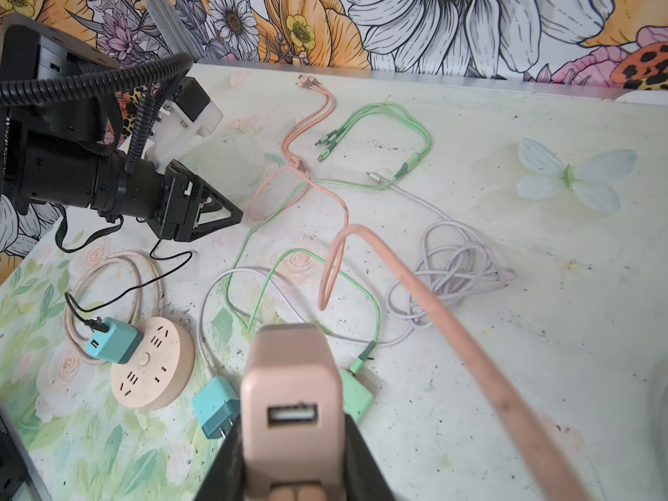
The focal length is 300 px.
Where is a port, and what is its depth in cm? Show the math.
Pixel: (300, 414)
Edges: (268, 415), (317, 412)
Size in the image = sqrt((317 - 268)**2 + (415 - 412)**2) = 49 px
Real size ~ 1.2 cm
Distance from the camera = focal length * real size / size in the image = 300 * 1.2 / 49 = 7.3 cm
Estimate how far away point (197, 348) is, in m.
0.377
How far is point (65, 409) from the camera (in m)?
0.401
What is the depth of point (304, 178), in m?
0.441
